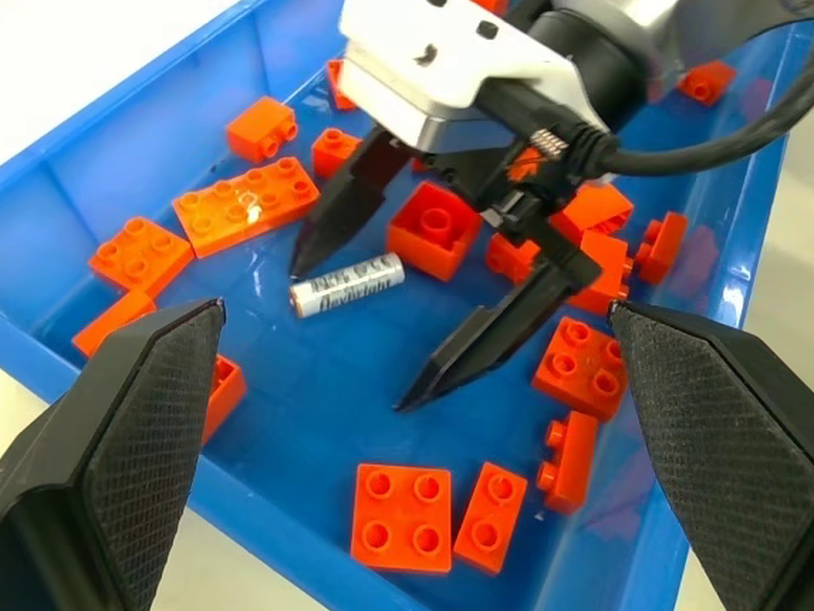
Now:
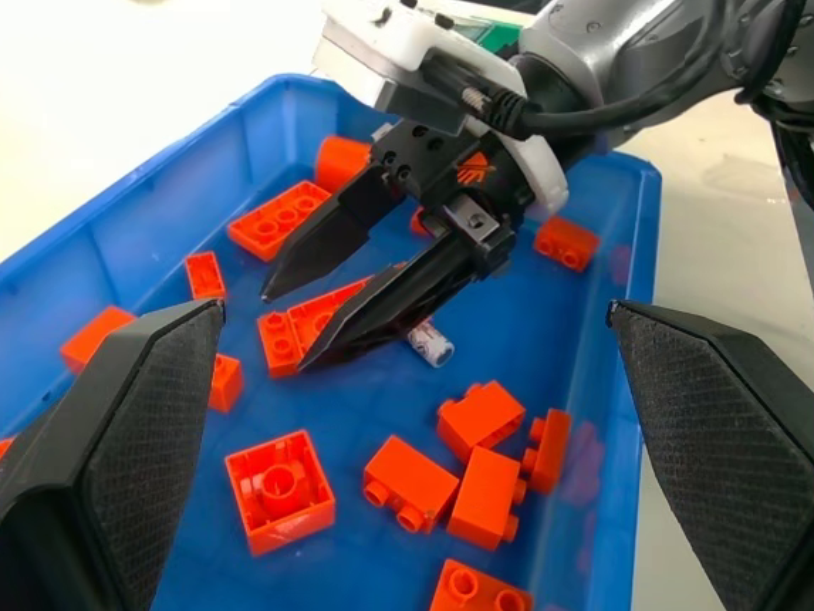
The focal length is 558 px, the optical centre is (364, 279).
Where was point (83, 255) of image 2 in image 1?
[247, 42]
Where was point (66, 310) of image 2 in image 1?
[231, 93]
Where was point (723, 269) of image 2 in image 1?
out of view
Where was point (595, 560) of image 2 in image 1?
[711, 299]
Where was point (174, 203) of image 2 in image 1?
[320, 8]
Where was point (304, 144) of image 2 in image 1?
out of view
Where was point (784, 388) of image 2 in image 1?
on the gripper
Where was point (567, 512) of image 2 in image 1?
[677, 288]
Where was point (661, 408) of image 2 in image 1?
on the gripper
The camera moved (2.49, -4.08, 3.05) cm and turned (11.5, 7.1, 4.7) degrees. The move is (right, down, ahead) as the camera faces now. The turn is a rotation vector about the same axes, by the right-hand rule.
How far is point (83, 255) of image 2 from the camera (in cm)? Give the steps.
In image 1: (247, 42)
Lens distortion: small
With the camera's turn undone = (247, 42) rotated by (-11.5, -7.1, -4.7) degrees = (168, 172)
Disparity in x = 168 − 83 = 85 px
Pixels from centre = 168 − 364 = -196 px
Depth = (focal length × move right − pixels from centre × move ahead) / disparity = (558 × 2.49 − (-196) × 3.05) / 85 = (1389.42 − (-597.8)) / 85 = 1987.22 / 85 = 23.4 cm
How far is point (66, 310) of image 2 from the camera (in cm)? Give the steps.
In image 1: (231, 93)
Lens distortion: small
With the camera's turn undone = (231, 93) rotated by (-11.5, -7.1, -4.7) degrees = (152, 220)
Disparity in y = 220 − 310 = -90 px
Pixels from centre = 220 − 279 = -59 px
Depth = (focal length × move down − pixels from centre × move ahead) / disparity = (558 × (-4.08) − (-59) × 3.05) / (-90) = (-2276.64 − (-179.95)) / (-90) = -2096.69 / (-90) = 23.3 cm
